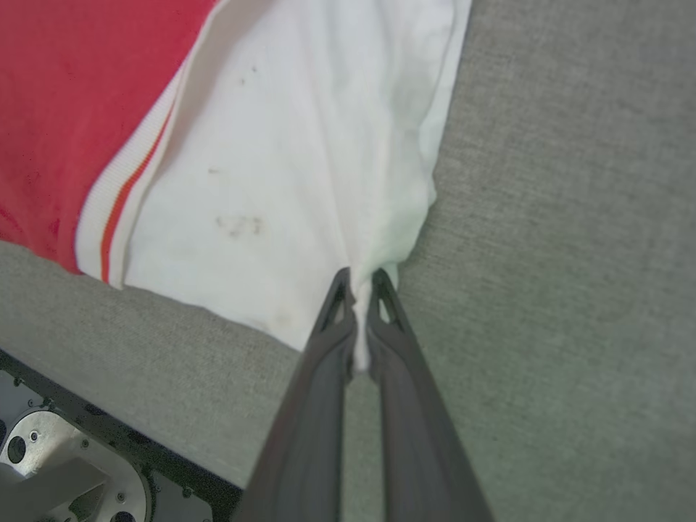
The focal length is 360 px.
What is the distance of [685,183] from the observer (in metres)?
0.10

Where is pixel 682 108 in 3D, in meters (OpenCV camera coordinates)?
(0.106, -0.049, 0.105)

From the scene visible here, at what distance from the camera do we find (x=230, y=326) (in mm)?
130

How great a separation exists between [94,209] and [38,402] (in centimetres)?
36.9

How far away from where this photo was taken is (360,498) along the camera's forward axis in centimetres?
12.1

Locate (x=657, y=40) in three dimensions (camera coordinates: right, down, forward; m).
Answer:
(0.101, -0.072, 0.108)

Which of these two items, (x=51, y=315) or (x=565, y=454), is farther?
(x=51, y=315)

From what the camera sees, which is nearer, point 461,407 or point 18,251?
point 461,407

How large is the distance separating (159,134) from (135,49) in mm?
38

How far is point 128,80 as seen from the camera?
0.13 m

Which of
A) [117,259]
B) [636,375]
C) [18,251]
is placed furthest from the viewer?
[18,251]

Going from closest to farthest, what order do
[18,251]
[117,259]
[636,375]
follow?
[636,375] < [117,259] < [18,251]

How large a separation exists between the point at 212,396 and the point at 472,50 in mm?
153

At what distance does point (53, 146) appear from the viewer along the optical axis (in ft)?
0.44

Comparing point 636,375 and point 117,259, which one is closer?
point 636,375

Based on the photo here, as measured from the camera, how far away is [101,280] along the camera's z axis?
0.429 ft

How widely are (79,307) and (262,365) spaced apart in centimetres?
8.0

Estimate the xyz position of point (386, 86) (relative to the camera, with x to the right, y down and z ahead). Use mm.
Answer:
(11, -52, 105)

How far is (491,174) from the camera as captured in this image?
113 mm

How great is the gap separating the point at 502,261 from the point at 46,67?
187 millimetres

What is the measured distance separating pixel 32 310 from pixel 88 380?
38 millimetres

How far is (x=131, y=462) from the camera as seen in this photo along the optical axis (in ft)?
1.06

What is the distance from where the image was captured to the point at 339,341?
3.01 inches
